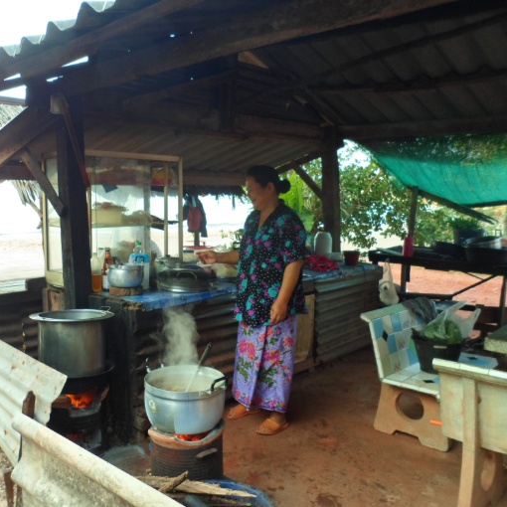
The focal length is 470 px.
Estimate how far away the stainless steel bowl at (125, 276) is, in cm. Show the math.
Edge pixels: (106, 276), (143, 276)
Physical span: about 31.9 cm
Apparent span = 143 - 106 = 37 px
Distance = focal length * physical span / apparent span = 470 * 31.9 / 37 = 405.2 cm
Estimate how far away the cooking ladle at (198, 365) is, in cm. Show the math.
Edge pixels: (211, 343), (185, 391)
Physical span: about 35.6 cm
Apparent span = sqrt((211 - 185)^2 + (391 - 343)^2) = 55 px
Distance = focal length * physical span / apparent span = 470 * 35.6 / 55 = 304.2 cm
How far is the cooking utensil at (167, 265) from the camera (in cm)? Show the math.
Edge pixels: (153, 267), (181, 260)
Physical span: about 29.4 cm
Apparent span = sqrt((181 - 153)^2 + (267 - 260)^2) = 29 px
Distance = focal length * physical span / apparent span = 470 * 29.4 / 29 = 476.5 cm
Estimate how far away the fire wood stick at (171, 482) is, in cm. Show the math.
Edge pixels: (162, 492), (187, 471)
Physical span: about 15.7 cm
Apparent span = sqrt((187 - 162)^2 + (492 - 471)^2) = 33 px
Distance = focal length * physical span / apparent span = 470 * 15.7 / 33 = 223.6 cm
